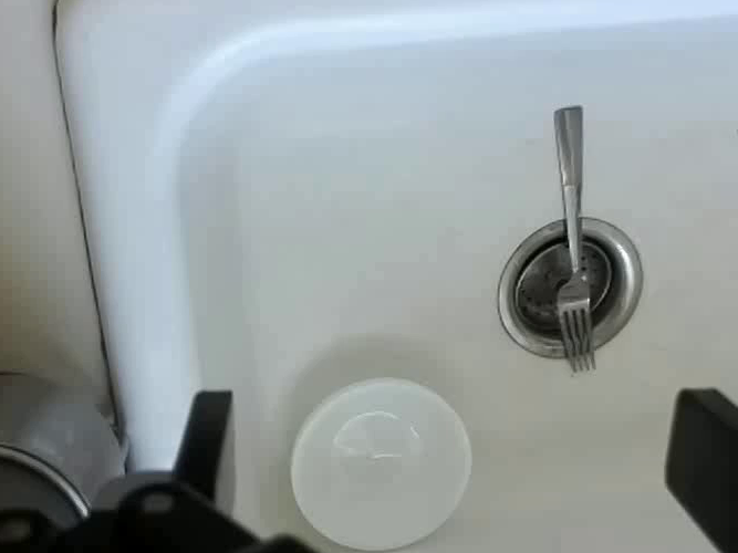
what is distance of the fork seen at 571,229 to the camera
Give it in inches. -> 24.1 inches.
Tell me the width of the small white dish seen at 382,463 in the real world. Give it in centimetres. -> 14.2 centimetres.
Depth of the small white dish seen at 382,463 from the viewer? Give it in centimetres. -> 62.5 centimetres.
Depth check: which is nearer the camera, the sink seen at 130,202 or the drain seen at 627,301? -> The sink.
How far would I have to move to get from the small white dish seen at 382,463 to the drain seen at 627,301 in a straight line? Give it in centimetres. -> 23.2 centimetres.
